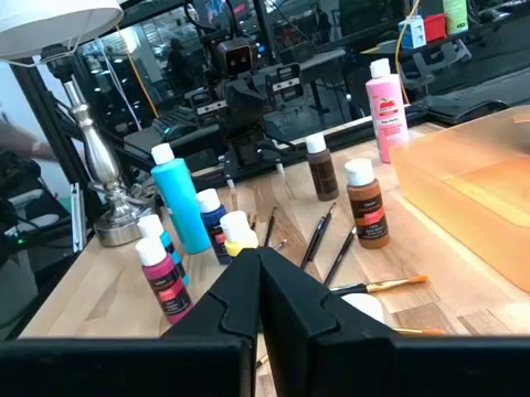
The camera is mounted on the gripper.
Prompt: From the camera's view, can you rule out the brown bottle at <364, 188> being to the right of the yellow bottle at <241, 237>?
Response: no

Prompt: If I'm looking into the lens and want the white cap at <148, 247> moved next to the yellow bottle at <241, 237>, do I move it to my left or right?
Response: left

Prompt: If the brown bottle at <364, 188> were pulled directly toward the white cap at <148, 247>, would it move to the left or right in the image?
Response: left

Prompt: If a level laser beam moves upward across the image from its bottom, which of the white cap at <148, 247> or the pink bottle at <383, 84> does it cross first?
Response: the white cap

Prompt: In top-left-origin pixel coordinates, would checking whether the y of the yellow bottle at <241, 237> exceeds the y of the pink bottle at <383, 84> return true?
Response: yes

